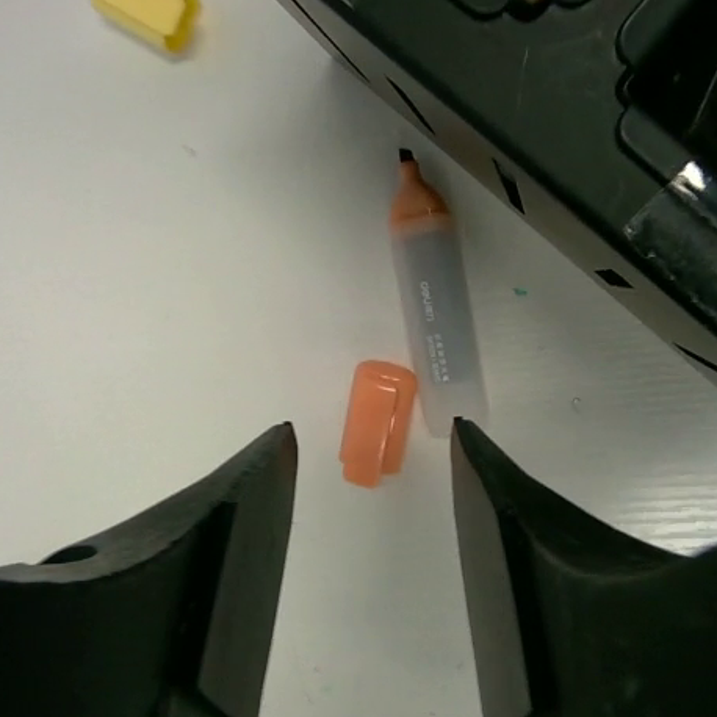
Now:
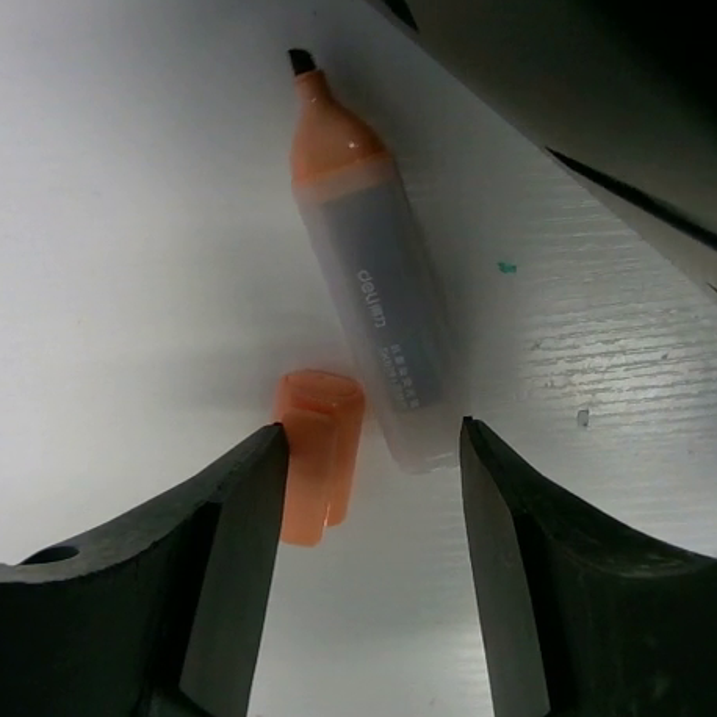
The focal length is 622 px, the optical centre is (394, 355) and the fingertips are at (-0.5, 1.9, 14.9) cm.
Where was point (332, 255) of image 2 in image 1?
[406, 273]
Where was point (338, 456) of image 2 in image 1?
[394, 421]
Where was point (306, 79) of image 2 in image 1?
[406, 164]
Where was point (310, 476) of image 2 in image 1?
[371, 434]
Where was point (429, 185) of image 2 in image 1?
[473, 236]
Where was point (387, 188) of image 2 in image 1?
[445, 234]
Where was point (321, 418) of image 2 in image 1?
[382, 384]
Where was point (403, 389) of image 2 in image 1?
[439, 366]
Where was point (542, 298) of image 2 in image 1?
[542, 313]
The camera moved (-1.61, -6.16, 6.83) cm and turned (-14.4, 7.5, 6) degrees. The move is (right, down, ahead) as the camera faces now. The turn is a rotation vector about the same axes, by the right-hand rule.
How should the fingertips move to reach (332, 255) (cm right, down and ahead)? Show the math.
Match in image 1: (406, 273)
Lens distortion: small
Corrected for the turn = (406, 273) rotated by (14.4, -7.5, -6) degrees = (304, 107)
Parallax in y = 107 - 255 = -148 px
Pixels from centre = 107 - 355 = -248 px
Depth = (focal length * move down - pixels from centre * move ahead) / parallax = (622 * (-6.16) - (-248) * 6.83) / (-148) = (-3831.52 - (-1693.84)) / (-148) = -2137.68 / (-148) = 14.4 cm
Right of the camera = (x - centre x) * depth / focal length = (332 - 394) * 14.4 / 622 = -1.4 cm
Down from the camera = (y - centre y) * depth / focal length = (255 - 355) * 14.4 / 622 = -2.3 cm
Offset = (right, down, depth) - fingertips = (-1.4, -2.3, 14.4) - (-0.5, 1.9, 14.9) = (-0.9, -4.2, -0.5) cm
Between the fingers? no
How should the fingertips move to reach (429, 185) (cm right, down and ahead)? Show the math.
Match in image 1: (473, 236)
Lens distortion: small
Corrected for the turn = (473, 236) rotated by (14.4, -7.5, -6) degrees = (372, 59)
Parallax in y = 59 - 185 = -126 px
Pixels from centre = 59 - 355 = -296 px
Depth = (focal length * move down - pixels from centre * move ahead) / parallax = (622 * (-6.16) - (-296) * 6.83) / (-126) = (-3831.52 - (-2021.68)) / (-126) = -1809.84 / (-126) = 14.4 cm
Right of the camera = (x - centre x) * depth / focal length = (429 - 394) * 14.4 / 622 = 0.8 cm
Down from the camera = (y - centre y) * depth / focal length = (185 - 355) * 14.4 / 622 = -3.9 cm
Offset = (right, down, depth) - fingertips = (0.8, -3.9, 14.4) - (-0.5, 1.9, 14.9) = (1.3, -5.8, -0.5) cm
Between the fingers? no
